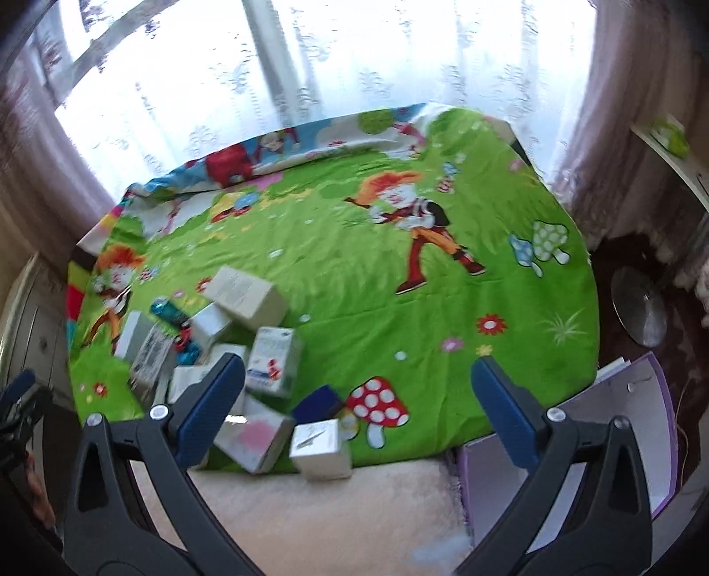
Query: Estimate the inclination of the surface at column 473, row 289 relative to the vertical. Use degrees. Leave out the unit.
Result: 90
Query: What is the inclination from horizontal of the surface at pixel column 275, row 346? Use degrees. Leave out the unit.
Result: 1
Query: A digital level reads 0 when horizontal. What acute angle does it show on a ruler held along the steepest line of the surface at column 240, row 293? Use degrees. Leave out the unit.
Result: 2
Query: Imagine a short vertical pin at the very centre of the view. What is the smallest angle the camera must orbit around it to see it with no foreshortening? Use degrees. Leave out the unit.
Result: 55
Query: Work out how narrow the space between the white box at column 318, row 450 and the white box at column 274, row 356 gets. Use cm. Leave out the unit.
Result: 4
